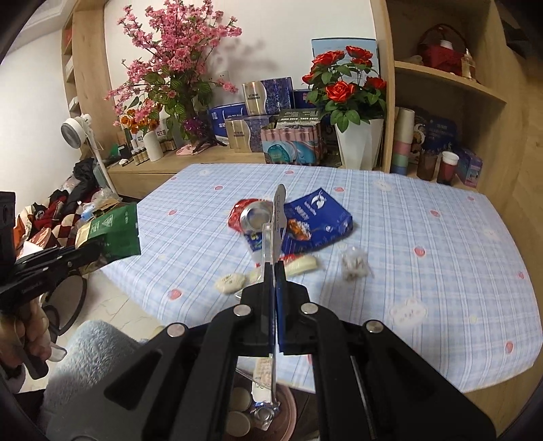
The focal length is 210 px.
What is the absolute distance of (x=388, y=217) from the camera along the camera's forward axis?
0.420m

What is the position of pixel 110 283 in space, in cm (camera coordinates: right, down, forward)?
(-100.3, 41.0, 96.2)

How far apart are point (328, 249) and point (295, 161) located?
41.2 centimetres

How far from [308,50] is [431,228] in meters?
0.871

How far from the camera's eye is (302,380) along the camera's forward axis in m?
0.206

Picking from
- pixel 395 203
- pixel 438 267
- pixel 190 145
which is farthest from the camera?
pixel 190 145

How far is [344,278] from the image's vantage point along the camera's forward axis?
31.7cm

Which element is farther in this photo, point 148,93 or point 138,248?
point 148,93

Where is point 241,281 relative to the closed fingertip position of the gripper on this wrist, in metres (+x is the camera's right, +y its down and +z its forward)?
(-0.050, 0.066, 0.195)

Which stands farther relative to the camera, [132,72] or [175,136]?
[175,136]

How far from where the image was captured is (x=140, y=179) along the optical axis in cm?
115.3

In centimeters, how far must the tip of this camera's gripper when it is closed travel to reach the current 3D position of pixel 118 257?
16.2

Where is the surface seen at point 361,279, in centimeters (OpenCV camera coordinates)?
(14.7, 10.0, 30.9)

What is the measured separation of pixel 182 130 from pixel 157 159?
0.916 feet

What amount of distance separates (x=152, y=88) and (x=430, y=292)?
53.22 inches

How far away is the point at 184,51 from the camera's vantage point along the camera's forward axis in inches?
25.36

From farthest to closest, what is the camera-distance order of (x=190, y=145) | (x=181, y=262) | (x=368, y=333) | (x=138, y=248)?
(x=190, y=145), (x=181, y=262), (x=138, y=248), (x=368, y=333)

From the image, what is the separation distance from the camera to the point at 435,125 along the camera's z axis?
0.597 m

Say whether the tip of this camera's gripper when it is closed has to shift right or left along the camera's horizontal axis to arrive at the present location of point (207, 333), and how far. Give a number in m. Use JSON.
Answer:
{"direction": "left", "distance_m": 0.023}

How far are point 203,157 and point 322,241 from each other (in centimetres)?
85.2

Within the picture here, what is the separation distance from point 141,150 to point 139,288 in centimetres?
121.6

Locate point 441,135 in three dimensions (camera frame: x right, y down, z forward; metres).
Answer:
(0.706, -0.342, 0.605)

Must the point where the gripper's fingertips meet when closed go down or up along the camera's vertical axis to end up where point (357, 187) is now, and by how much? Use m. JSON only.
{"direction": "up", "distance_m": 0.120}

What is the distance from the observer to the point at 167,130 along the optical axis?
1180 millimetres

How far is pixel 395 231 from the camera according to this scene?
0.380 m

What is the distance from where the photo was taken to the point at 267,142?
70.7cm

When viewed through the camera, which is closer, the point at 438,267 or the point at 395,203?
the point at 438,267
